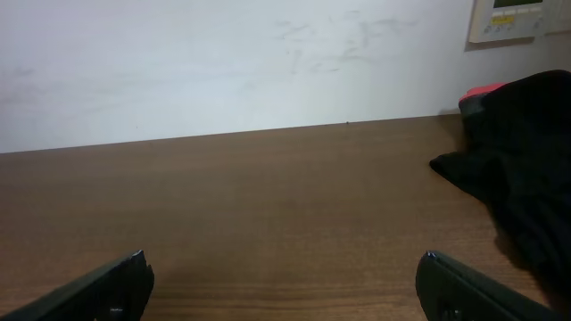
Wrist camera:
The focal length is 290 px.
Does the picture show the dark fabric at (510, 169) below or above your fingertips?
above

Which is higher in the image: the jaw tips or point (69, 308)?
the jaw tips

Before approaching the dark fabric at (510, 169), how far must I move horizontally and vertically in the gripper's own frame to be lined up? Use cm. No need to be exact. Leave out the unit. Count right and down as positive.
+27, +8

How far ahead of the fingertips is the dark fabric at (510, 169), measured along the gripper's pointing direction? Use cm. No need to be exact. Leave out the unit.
23

